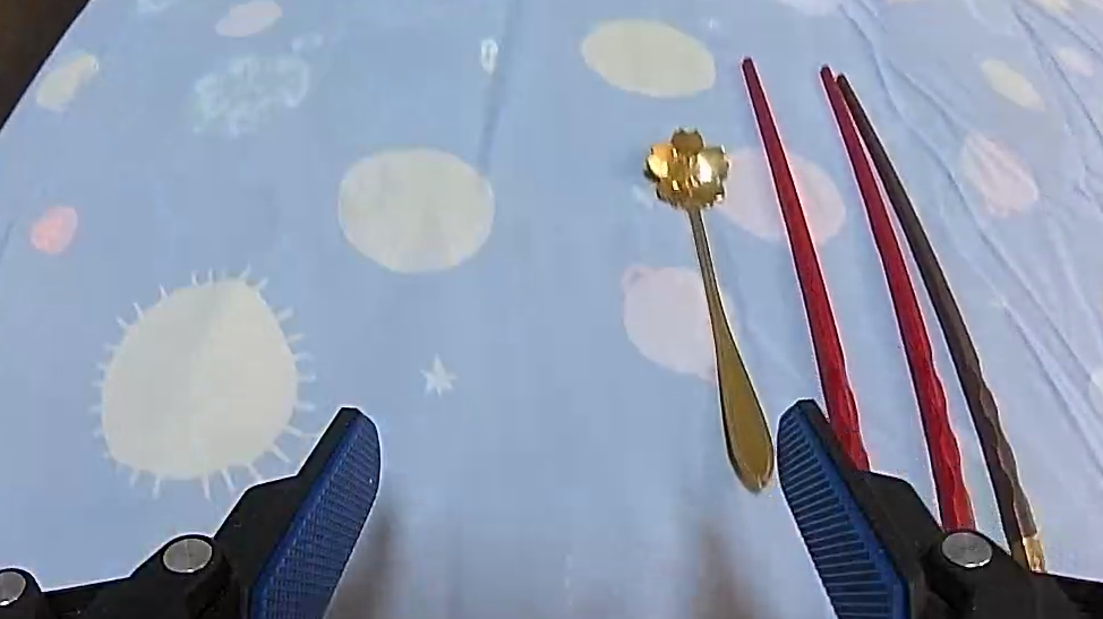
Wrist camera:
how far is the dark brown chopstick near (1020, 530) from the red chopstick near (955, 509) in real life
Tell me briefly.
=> That's roughly 0.025 m.
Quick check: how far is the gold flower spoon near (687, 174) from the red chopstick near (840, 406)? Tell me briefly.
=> Approximately 0.088 m.
